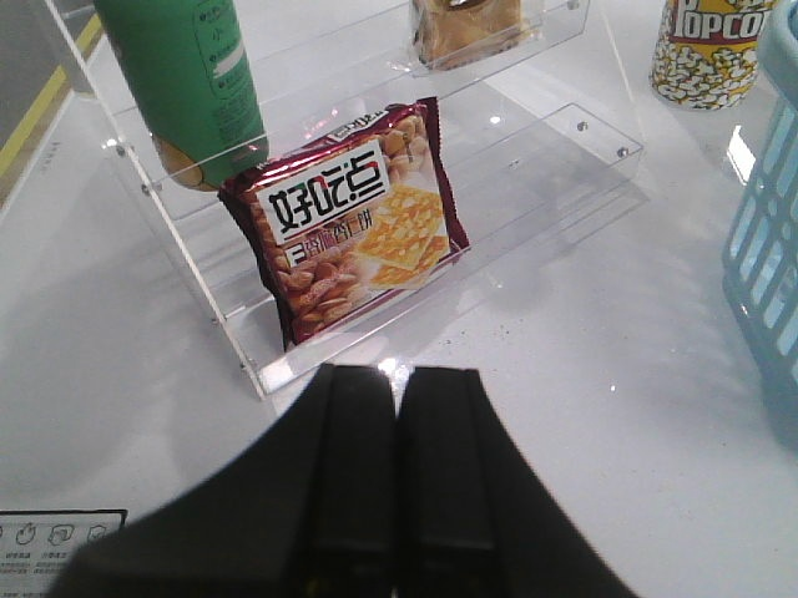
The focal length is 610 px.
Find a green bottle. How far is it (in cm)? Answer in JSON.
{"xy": [178, 49], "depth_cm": 30.3}
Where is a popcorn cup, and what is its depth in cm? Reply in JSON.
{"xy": [705, 62], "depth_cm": 52.4}
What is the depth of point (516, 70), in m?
0.621
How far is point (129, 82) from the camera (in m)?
0.329
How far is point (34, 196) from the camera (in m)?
0.528
